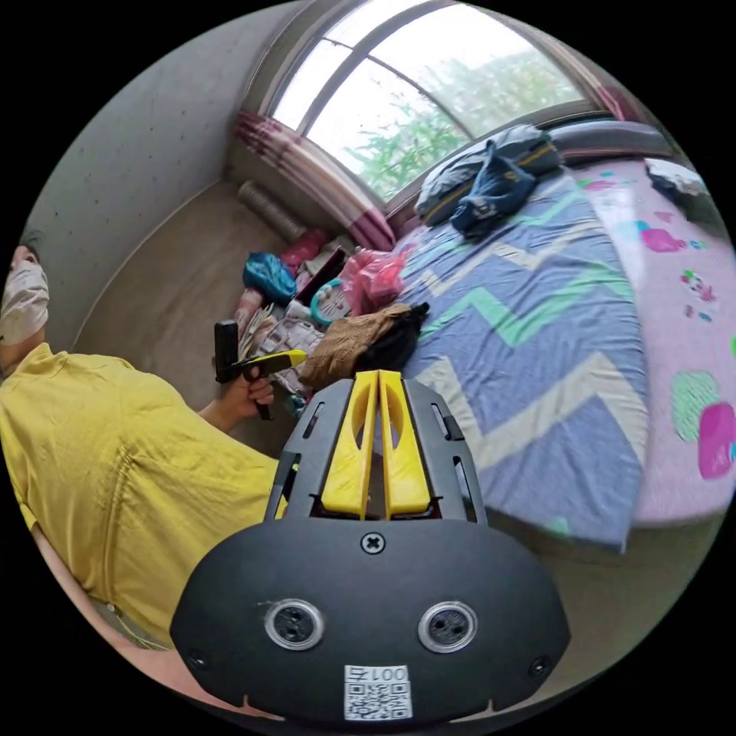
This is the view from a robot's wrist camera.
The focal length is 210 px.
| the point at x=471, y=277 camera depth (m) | 0.67 |
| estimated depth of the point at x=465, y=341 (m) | 0.53 |
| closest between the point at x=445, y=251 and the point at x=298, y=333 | point at x=445, y=251 |
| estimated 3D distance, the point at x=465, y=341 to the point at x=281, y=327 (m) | 1.15 |
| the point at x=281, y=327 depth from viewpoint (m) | 1.30 |
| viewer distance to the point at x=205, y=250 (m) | 1.80 |
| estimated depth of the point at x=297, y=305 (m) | 1.33 |
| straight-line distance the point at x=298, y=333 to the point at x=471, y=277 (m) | 1.03 |
